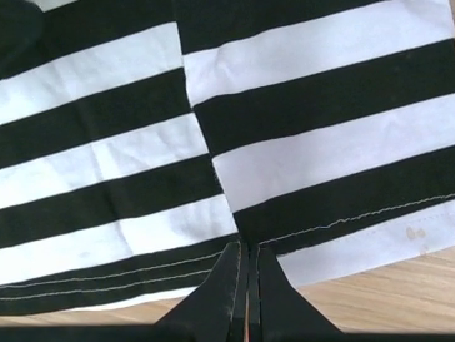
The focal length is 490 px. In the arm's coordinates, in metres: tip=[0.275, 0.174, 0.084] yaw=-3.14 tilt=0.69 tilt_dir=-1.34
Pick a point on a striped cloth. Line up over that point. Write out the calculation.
Striped cloth: at (240, 72)
Where the gripper would land: (275, 214)
Error right in the picture ≈ -0.015 m
Error up in the picture ≈ 0.056 m
Picture right, in the arm's axes = (cos(yaw), sin(yaw)) = (cos(-3.14), sin(-3.14)) = (-1.000, -0.002)
Picture up, in the arm's axes = (-sin(yaw), cos(yaw)) = (0.002, -1.000)
Move = error right × picture right + error up × picture up = -0.015 × (-1.000, -0.002) + 0.056 × (0.002, -1.000) = (0.015, -0.056) m
Target = tip + move = (0.275, 0.174) + (0.015, -0.056) = (0.290, 0.118) m
Distance to move = √(0.015² + (-0.056)²) = 0.058 m
Lined up before moving (within 0.02 m)? 0.058 ≥ 0.02, so no
